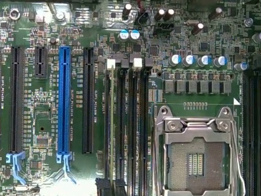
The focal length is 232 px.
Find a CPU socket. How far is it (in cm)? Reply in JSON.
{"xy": [196, 161], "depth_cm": 20.3}
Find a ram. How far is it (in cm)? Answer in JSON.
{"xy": [109, 127], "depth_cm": 20.1}
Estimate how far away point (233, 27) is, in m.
0.21
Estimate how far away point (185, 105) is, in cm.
20.6
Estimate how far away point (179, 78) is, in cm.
20.6
